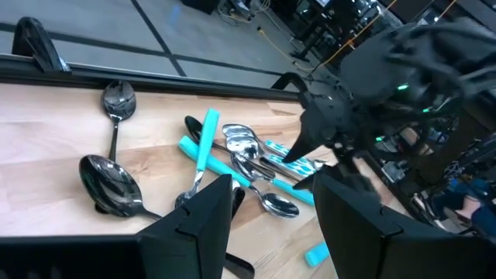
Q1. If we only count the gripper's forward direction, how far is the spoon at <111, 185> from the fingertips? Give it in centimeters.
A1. approx. 9.4 centimeters

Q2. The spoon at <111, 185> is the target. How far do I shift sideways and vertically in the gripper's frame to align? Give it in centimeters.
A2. left 13.2 centimeters; down 5.5 centimeters

